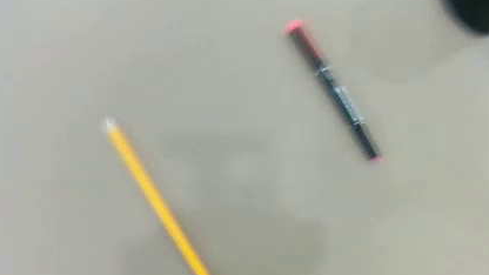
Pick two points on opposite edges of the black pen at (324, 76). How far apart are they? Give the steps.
Real span ≈ 13.7 cm
Endpoints: (292, 23), (377, 160)
Span in the image = √((377 − 292)² + (160 − 23)²) = 161 px
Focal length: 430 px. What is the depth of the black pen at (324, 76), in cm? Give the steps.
Depth = focal length × real span ÷ span in the image = 430 × 13.7 ÷ 161 = 36.6 cm
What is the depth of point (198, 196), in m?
0.349
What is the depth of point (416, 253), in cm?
35.0
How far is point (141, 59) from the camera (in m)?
0.350
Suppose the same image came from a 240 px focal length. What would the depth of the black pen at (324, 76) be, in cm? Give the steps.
Depth = focal length × real span ÷ span in the image = 240 × 13.7 ÷ 161 = 20.4 cm
